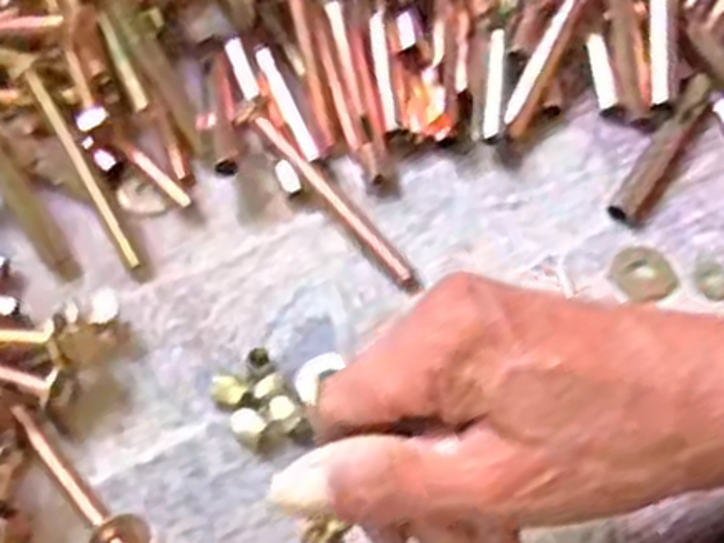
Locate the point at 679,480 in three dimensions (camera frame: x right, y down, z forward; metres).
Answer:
(0.084, 0.055, 0.299)

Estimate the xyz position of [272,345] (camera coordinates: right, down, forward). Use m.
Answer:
(-0.036, 0.030, 0.459)

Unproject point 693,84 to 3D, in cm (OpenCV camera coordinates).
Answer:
(14.7, -8.3, 51.3)

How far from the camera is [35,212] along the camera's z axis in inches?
18.97

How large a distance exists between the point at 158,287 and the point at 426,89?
14.5 centimetres

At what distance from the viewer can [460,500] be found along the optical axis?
296 mm

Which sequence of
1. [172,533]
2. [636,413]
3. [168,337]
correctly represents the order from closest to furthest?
[636,413], [172,533], [168,337]

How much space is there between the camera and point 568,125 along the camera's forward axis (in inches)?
20.28

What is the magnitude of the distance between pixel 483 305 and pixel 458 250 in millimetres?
173

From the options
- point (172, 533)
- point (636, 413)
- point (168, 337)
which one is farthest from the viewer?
point (168, 337)

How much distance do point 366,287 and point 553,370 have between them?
18.2 cm

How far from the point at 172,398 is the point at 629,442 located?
210 mm

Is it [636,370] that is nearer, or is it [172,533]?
[636,370]

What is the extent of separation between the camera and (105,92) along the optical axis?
500 millimetres

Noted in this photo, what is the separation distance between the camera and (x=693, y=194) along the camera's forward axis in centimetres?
49.5

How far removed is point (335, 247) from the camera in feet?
1.585

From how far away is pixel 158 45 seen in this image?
514mm

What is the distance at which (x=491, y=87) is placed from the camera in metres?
0.504

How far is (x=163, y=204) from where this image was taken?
0.498 metres

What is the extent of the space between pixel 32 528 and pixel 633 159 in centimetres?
29.1

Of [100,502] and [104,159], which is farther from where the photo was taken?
[104,159]

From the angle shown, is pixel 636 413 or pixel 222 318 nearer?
pixel 636 413

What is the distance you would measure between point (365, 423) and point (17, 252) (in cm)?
22.6
